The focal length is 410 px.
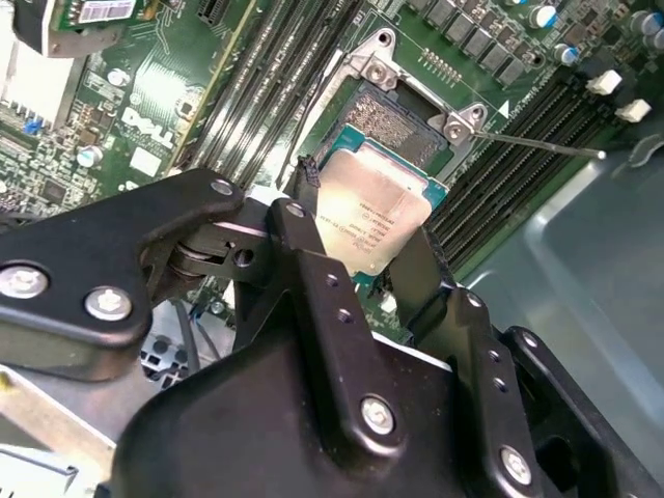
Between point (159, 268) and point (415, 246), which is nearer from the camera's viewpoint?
point (159, 268)

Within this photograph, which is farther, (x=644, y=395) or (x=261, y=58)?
(x=261, y=58)

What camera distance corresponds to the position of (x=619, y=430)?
13.5 cm

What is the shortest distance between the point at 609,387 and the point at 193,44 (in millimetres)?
218

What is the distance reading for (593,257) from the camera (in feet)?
0.596

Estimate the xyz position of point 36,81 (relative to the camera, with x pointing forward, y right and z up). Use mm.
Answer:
(185, -134, 75)

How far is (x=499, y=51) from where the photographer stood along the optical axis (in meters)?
0.176

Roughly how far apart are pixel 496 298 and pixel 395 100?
0.378 ft

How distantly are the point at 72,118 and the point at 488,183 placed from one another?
21.2cm

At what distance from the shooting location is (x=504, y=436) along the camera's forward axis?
7.4cm

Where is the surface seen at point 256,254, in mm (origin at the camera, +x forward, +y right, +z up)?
(109, -19, -2)

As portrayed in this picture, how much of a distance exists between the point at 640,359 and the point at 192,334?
21.0 cm

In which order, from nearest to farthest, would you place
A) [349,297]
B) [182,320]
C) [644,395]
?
[349,297] → [644,395] → [182,320]

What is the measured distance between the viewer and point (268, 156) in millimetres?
208

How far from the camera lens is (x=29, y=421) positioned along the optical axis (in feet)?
0.195

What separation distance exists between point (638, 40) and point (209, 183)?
7.69 inches

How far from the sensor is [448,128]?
195 mm

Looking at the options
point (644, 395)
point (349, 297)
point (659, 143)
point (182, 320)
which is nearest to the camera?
point (349, 297)

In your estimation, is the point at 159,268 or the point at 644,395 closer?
the point at 159,268

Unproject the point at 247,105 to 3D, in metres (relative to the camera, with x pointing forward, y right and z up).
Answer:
(0.194, -0.039, 0.066)

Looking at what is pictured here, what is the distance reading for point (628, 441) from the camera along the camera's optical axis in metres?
0.131

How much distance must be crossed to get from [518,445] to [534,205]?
0.574ft

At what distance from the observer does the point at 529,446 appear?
7.5 cm
